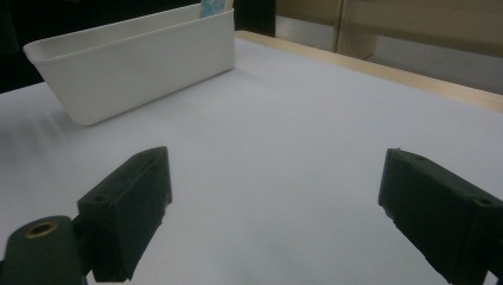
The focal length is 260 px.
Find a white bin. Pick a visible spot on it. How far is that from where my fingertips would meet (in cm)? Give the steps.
Where the fingertips would meet: pixel (271, 157), depth ≈ 11.2 cm
White bin: pixel (135, 65), depth ≈ 33.4 cm
Ahead = object depth − fingertip depth = 33.4 − 11.2 = 22.2 cm
Right of the fingertips ≈ -15.9 cm
Down from the fingertips ≈ -10.6 cm
Straight-line distance = √(ahead² + right² + down²) = √(22.2² + (-15.9)² + (-10.6)²) = 29.3 cm
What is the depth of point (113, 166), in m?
0.275
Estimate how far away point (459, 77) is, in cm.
176.3
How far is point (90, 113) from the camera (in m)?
0.327
